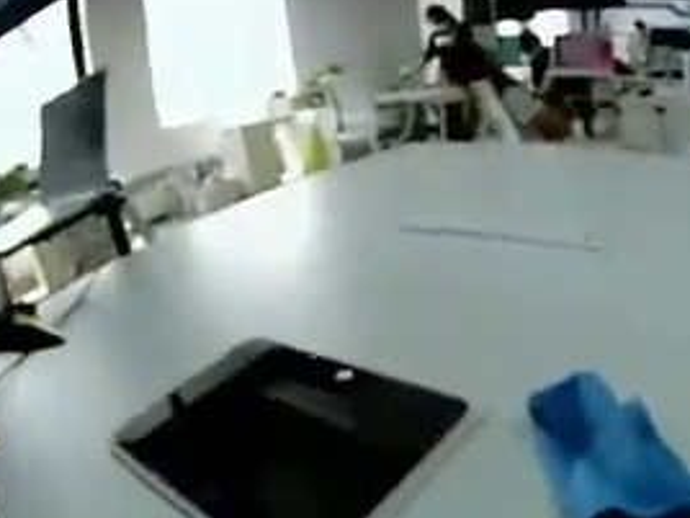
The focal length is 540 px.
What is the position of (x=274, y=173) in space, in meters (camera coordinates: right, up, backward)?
(-0.702, 0.832, -5.234)

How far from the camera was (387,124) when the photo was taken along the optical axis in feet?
13.522

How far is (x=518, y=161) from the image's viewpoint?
104.1 centimetres

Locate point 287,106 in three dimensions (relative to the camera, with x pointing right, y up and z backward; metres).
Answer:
(-0.542, 1.328, -4.625)

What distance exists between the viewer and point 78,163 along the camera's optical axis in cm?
102.7

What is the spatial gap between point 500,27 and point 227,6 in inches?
121.81

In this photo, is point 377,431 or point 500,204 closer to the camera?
point 377,431

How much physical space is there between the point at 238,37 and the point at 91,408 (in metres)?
5.842

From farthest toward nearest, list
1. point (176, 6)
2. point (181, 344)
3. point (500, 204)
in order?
point (176, 6)
point (500, 204)
point (181, 344)

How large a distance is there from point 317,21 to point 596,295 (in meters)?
6.400

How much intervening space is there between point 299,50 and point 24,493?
20.585ft

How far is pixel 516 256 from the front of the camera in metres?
0.550

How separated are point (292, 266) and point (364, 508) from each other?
41.7 centimetres

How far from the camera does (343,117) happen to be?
4070mm

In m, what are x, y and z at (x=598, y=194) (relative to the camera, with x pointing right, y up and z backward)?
(0.369, 0.107, -0.744)

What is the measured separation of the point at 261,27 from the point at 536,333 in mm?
6104

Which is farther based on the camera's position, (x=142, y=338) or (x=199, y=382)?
(x=142, y=338)

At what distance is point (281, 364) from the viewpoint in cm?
42.1

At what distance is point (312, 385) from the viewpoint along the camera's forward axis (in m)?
0.382

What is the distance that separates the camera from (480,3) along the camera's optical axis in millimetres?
3899

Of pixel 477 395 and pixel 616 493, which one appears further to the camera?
pixel 477 395

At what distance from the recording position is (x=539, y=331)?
15.57 inches

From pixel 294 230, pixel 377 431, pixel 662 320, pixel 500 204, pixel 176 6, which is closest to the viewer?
pixel 377 431
